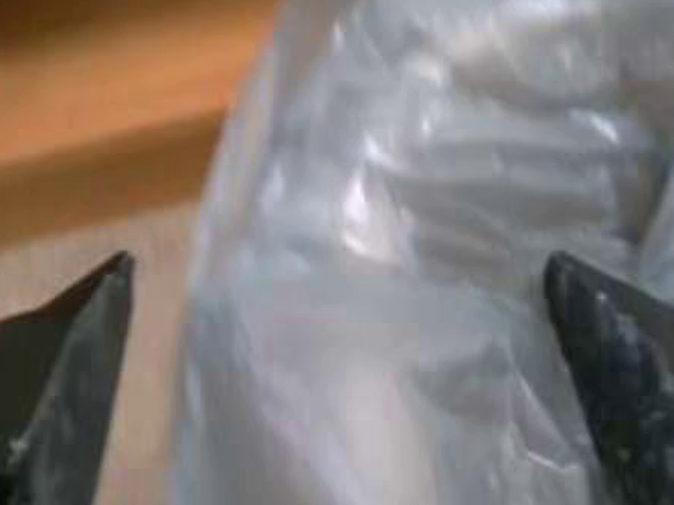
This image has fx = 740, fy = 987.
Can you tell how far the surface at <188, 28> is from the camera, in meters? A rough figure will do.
approx. 0.48 m
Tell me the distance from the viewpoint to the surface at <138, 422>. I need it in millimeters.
approx. 416 mm
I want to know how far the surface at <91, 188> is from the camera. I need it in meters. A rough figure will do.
approx. 0.46 m
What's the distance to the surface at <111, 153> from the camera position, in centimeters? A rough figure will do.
approx. 44 cm
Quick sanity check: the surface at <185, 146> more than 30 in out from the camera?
nope
